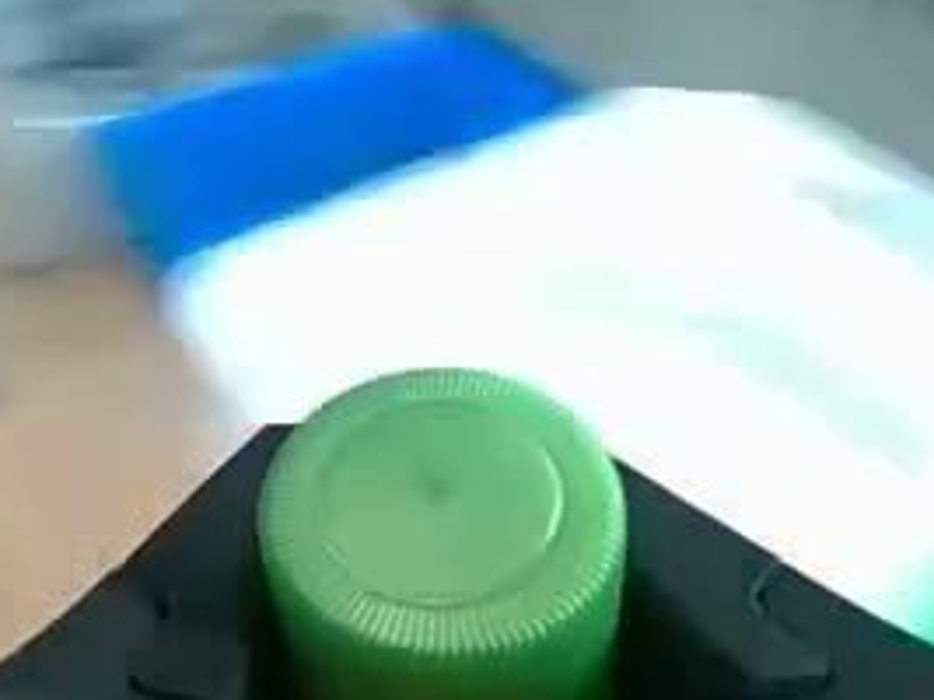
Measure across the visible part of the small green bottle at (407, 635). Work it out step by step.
Actual span ≈ 2.0 cm
Edge pixels: (288, 635), (613, 635)
Span in pixels = 613 - 288 = 325 px
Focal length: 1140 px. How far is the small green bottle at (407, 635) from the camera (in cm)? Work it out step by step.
Distance = focal length × actual span / span in pixels = 1140 × 2.0 / 325 = 7.0 cm
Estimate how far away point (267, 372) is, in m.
0.245
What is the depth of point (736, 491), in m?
0.333
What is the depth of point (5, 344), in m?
0.367
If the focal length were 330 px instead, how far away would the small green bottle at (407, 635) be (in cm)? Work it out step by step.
Distance = focal length × actual span / span in pixels = 330 × 2.0 / 325 = 2.0 cm
